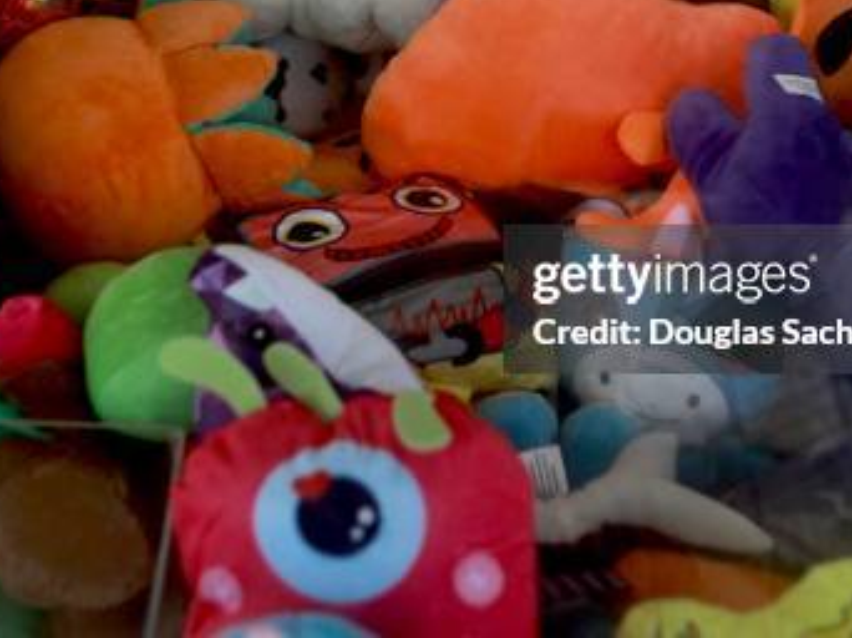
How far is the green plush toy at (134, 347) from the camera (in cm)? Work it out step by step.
Opposite edges: (151, 253), (151, 432)
Actual span ≈ 9.1 cm
Span in the image = 432 - 253 = 179 px
Focal length ≈ 1460 px
Distance from the camera = focal length * actual span / span in the image = 1460 * 9.1 / 179 = 74.2 cm
